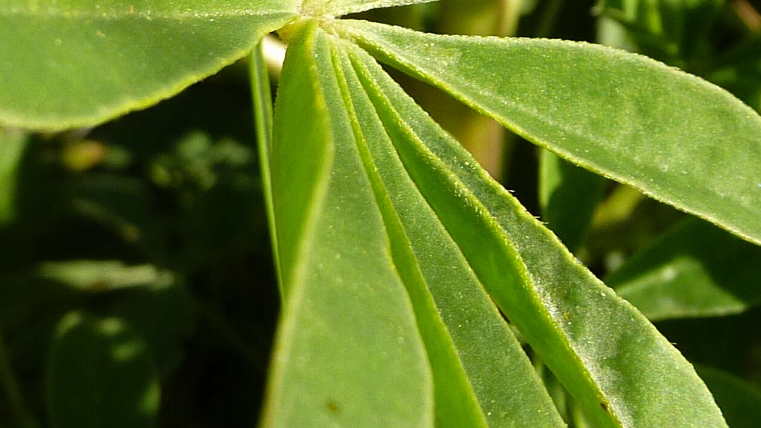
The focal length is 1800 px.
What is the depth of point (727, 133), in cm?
14.9
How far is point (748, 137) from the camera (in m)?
0.149
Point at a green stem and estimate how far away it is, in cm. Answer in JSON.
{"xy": [265, 140], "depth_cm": 13.1}
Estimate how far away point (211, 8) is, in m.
0.135
